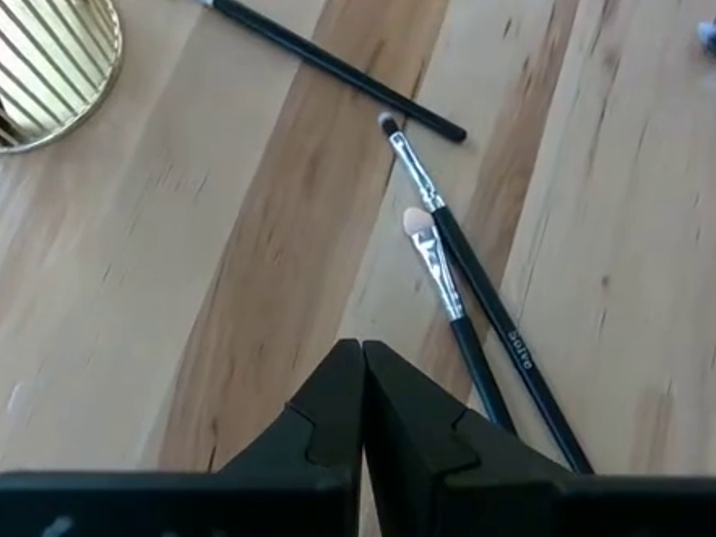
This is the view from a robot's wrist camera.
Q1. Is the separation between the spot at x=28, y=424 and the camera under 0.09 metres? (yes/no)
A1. No.

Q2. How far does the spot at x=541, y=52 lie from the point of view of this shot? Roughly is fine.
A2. 19 centimetres.

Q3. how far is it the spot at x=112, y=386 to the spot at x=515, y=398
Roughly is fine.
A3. 12 centimetres.

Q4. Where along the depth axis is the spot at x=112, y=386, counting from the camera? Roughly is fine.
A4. 16 centimetres.

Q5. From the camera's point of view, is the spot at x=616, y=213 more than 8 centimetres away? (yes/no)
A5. Yes.

